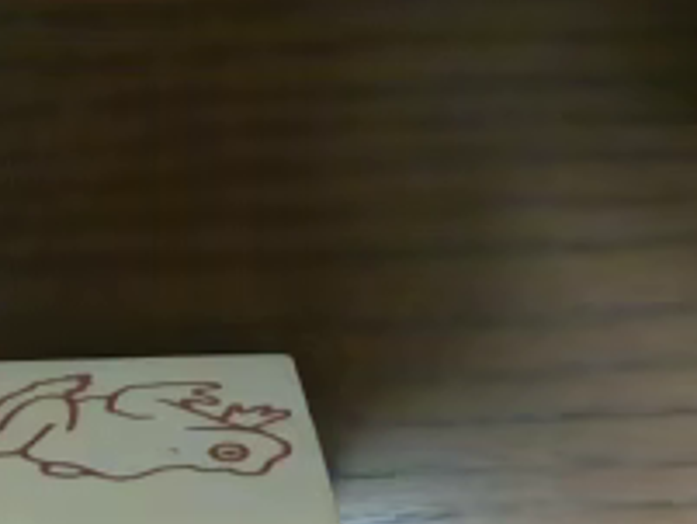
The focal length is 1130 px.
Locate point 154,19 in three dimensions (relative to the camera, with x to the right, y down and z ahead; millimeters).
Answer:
(-17, -21, 95)

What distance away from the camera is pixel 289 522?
77 millimetres

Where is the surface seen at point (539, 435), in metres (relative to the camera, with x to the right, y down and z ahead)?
(0.017, 0.016, 0.111)

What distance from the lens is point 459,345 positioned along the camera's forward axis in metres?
0.11

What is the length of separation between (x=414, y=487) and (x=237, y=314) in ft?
0.08

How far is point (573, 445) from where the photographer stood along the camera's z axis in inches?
4.42

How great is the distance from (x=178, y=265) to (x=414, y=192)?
0.02 metres

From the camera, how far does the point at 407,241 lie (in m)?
0.10

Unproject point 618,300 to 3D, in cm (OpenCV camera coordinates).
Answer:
(2.4, 0.3, 10.9)

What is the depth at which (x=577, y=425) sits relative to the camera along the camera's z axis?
11.2cm

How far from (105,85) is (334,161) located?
2.1cm

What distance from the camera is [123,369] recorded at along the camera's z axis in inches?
3.81

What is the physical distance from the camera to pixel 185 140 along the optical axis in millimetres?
98

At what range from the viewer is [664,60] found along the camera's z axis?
10.3 centimetres

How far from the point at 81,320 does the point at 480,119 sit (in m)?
0.04

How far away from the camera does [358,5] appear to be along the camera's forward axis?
0.319 ft

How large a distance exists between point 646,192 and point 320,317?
0.100ft

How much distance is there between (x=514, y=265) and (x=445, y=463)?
0.02m
